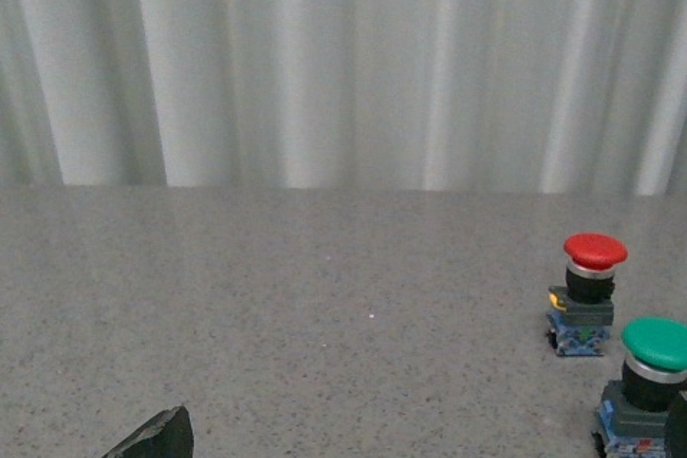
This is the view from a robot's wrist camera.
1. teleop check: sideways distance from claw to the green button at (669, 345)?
Centering the tool tip on the green button at (669, 345) calls for a sideways translation of 13.0 centimeters right.
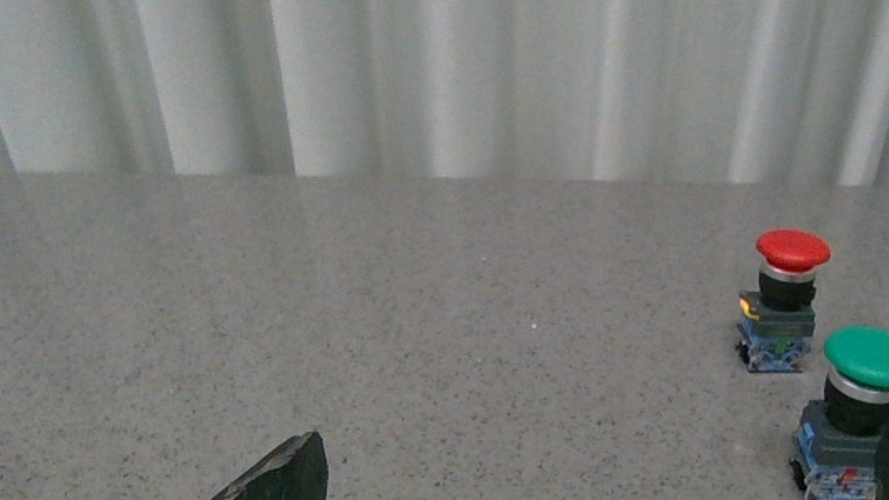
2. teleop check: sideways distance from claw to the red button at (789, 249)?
Centering the tool tip on the red button at (789, 249) calls for a sideways translation of 13.1 centimeters right.
